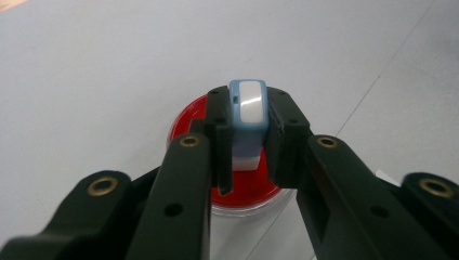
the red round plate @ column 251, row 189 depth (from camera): 12.2 cm
